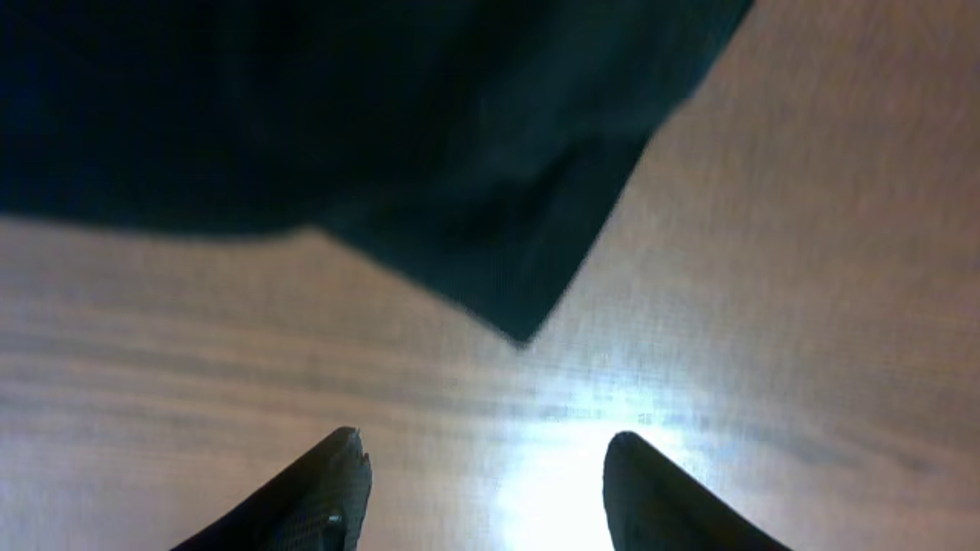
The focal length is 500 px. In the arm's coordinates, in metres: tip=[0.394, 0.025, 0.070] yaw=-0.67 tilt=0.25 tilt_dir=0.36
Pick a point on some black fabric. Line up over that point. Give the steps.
Black fabric: at (431, 127)
Where the gripper would land: (456, 327)
Gap right in the picture: about -0.007 m
Gap up in the picture: about 0.066 m
Picture right, in the arm's axes = (cos(yaw), sin(yaw)) = (cos(-0.67), sin(-0.67)) = (0.784, -0.621)
Picture up, in the arm's axes = (-sin(yaw), cos(yaw)) = (0.621, 0.784)
Move = gap right * picture right + gap up * picture up = -0.007 * (0.784, -0.621) + 0.066 * (0.621, 0.784) = (0.035, 0.056) m
Target = tip + move = (0.394, 0.025) + (0.035, 0.056) = (0.429, 0.081) m
Length of the move = sqrt(0.035^2 + 0.056^2) = 0.066 m
Lined up before moving (within 0.02 m)? 0.066 >= 0.02, so no
